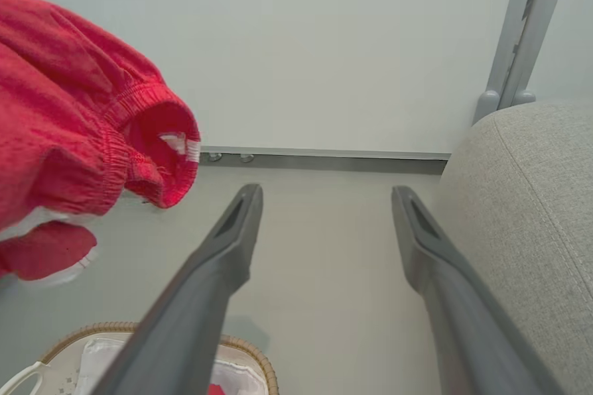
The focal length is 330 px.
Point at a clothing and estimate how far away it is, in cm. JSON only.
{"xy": [42, 120], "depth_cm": 15.5}
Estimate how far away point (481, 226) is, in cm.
33.4
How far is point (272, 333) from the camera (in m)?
0.535
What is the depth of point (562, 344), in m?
0.214
